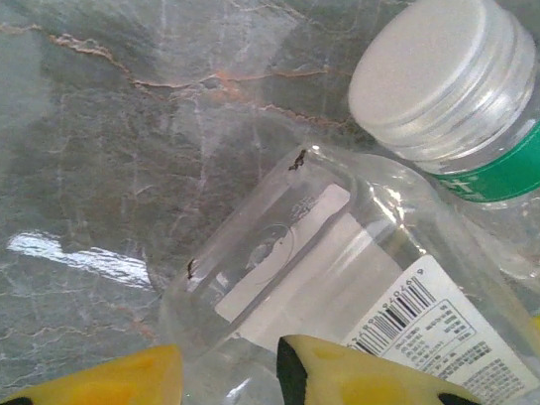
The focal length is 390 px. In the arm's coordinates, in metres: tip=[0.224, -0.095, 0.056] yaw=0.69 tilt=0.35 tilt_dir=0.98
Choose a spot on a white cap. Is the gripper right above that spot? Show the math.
White cap: pixel (446, 74)
Where the gripper would land: (191, 269)
Gap right in the picture ≈ 0.057 m
Gap up in the picture ≈ 0.062 m
Picture right, in the arm's axes = (cos(yaw), sin(yaw)) = (cos(0.69), sin(0.69)) = (0.771, 0.637)
Picture up, in the arm's axes = (-sin(yaw), cos(yaw)) = (-0.637, 0.771)
Move = gap right × picture right + gap up × picture up = 0.057 × (0.771, 0.637) + 0.062 × (-0.637, 0.771) = (0.004, 0.084) m
Target = tip + move = (0.224, -0.095) + (0.004, 0.084) = (0.228, -0.011) m
Length of the move = √(0.004² + 0.084²) = 0.084 m
Lined up (within 0.02 m)? 0.084 ≥ 0.02, so no
